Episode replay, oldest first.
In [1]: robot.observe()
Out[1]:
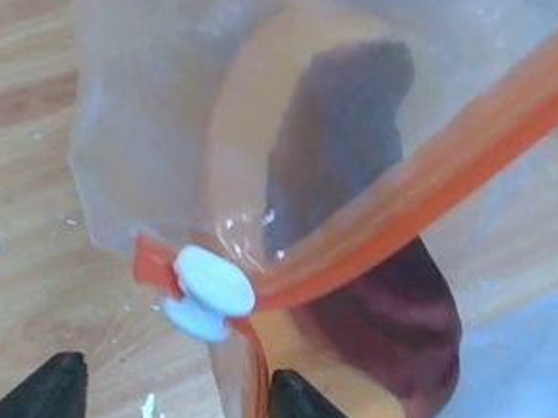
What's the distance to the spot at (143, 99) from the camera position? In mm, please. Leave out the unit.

340

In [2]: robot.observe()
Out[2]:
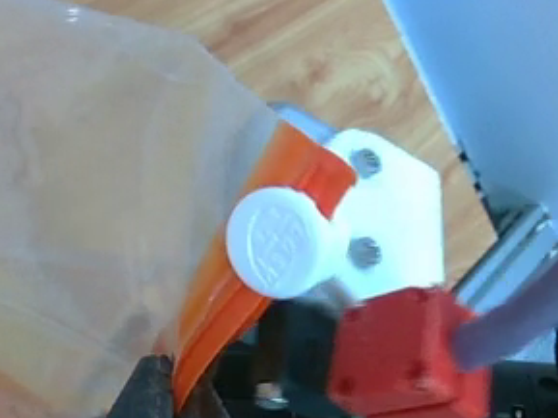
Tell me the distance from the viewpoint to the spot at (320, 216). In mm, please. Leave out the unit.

124

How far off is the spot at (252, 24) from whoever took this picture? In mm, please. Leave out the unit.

531

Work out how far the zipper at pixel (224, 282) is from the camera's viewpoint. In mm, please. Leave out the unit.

127

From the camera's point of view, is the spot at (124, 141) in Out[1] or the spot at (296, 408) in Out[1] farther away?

spot at (124, 141) in Out[1]

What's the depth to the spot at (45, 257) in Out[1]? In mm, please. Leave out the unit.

320

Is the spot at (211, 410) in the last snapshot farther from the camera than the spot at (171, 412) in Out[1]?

no

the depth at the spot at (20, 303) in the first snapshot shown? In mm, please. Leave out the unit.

314

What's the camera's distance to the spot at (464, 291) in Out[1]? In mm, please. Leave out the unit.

403

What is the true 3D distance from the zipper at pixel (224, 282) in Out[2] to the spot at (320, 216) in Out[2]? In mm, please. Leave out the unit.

19

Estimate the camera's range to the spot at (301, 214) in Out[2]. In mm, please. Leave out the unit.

122

